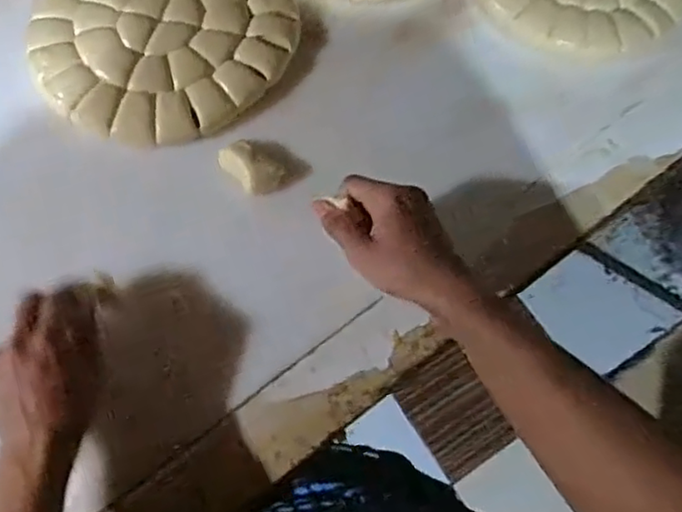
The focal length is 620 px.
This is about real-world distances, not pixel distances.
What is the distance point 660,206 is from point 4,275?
162.3 cm

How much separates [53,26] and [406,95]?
0.37m

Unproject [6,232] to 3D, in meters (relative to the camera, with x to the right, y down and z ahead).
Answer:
(-0.309, -0.021, 0.529)

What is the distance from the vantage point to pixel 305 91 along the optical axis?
0.65m

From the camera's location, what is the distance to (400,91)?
0.65m

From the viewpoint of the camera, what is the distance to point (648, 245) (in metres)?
1.79

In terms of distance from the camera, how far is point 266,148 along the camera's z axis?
589mm

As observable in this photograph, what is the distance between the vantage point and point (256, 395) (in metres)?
0.54

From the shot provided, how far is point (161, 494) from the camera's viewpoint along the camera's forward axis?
0.50m

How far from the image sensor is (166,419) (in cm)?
51.2

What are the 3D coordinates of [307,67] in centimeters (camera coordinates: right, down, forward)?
(-3.7, -19.8, 64.3)

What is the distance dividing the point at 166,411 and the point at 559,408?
11.47 inches

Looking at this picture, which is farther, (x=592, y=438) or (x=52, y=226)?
(x=52, y=226)

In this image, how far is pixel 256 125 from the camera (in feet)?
2.07

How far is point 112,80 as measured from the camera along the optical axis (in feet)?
1.87

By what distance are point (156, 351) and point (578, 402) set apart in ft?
1.03

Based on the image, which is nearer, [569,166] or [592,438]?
[592,438]

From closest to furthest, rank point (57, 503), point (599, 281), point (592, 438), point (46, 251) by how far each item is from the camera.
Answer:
point (57, 503)
point (592, 438)
point (46, 251)
point (599, 281)

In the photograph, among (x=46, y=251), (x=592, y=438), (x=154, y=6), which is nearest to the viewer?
(x=592, y=438)

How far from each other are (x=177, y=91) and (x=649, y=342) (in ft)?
4.78

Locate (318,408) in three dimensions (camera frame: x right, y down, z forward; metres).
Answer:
(-0.024, 0.129, 0.555)

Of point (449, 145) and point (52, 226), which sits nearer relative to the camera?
point (52, 226)

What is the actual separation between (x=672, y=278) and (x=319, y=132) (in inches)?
57.22
